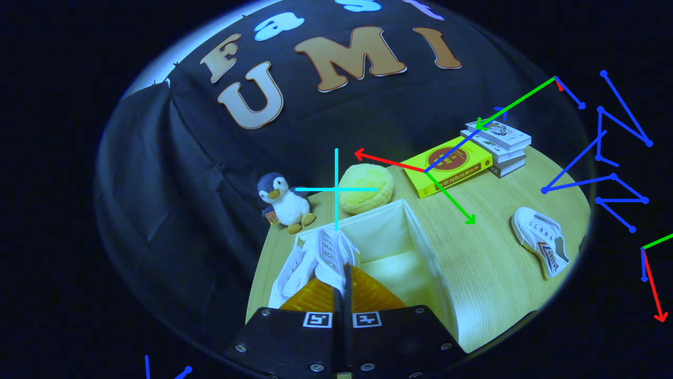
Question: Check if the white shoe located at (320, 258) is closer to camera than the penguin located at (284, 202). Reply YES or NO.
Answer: YES

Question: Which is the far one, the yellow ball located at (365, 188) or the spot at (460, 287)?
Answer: the yellow ball located at (365, 188)

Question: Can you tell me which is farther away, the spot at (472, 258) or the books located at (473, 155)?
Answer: the books located at (473, 155)

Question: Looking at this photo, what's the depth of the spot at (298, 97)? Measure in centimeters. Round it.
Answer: about 54cm

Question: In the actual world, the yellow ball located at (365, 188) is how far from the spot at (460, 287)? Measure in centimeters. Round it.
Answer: about 34cm

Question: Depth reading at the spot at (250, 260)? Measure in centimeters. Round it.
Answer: about 83cm

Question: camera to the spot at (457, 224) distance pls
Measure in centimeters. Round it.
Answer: about 33cm

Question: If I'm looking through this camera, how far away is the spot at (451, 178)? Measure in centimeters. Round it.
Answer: about 40cm

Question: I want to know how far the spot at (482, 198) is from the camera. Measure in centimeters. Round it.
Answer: about 34cm

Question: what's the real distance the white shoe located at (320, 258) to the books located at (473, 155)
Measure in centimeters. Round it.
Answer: about 52cm

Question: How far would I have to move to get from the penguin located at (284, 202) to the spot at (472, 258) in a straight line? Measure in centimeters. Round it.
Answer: about 54cm

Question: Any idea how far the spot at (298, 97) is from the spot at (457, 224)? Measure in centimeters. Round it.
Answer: about 70cm

